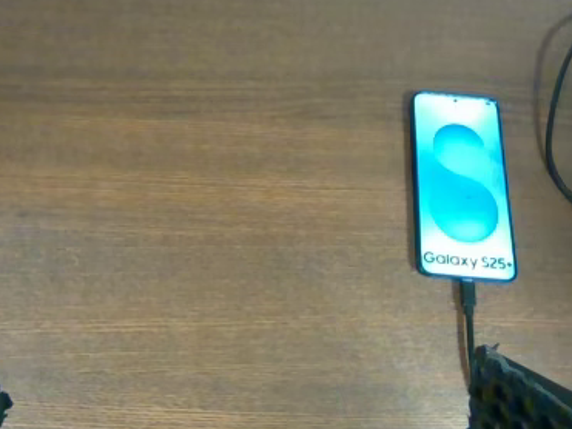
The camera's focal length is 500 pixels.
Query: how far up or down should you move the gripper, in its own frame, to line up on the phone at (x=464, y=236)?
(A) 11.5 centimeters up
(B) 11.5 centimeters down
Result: B
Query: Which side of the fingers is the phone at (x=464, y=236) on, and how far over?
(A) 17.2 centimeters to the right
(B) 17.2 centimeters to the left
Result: A
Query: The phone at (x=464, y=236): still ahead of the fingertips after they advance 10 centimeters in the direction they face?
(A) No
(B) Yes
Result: B
